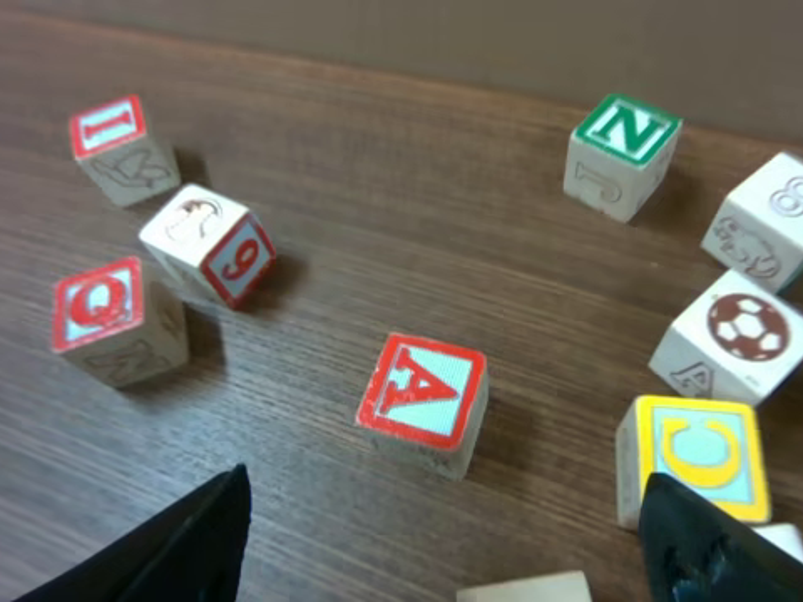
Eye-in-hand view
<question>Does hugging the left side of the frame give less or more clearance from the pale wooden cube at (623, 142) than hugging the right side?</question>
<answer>More.</answer>
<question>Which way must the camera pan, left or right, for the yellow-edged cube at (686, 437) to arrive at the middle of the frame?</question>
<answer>Right.</answer>
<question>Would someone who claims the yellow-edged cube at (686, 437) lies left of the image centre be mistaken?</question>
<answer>Yes.</answer>
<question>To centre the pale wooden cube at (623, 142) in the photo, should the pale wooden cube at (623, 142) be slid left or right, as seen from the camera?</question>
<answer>Left.</answer>
